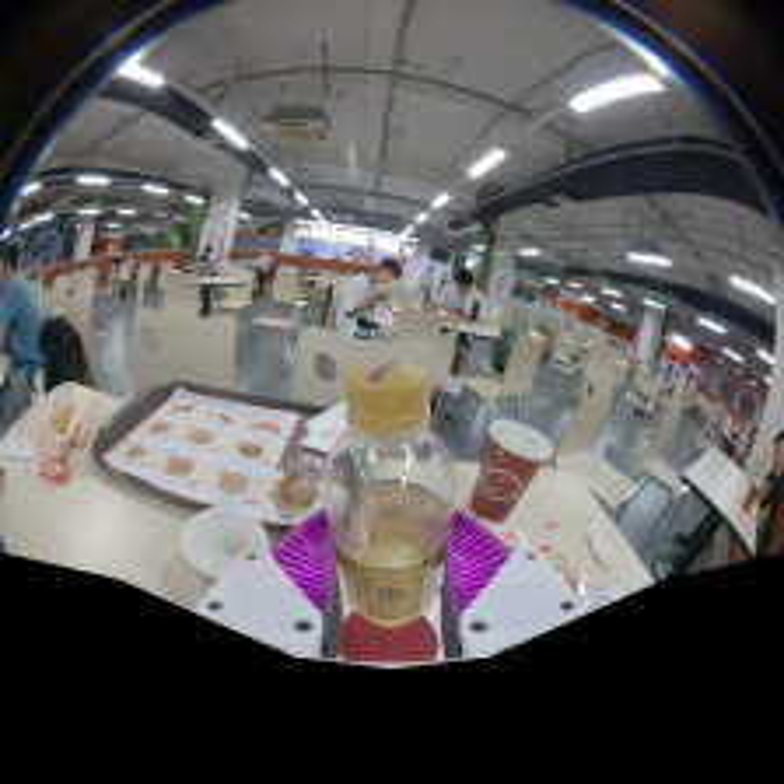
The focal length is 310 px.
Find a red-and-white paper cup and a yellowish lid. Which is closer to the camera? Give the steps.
Red-and-white paper cup: pixel (516, 453), depth ≈ 33.2 cm
Yellowish lid: pixel (390, 397), depth ≈ 8.8 cm
Compare the depths: 8.8 < 33.2
Closer to the camera: yellowish lid
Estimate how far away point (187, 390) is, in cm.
50.6
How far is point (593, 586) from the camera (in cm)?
26.3
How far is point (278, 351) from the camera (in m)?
3.296
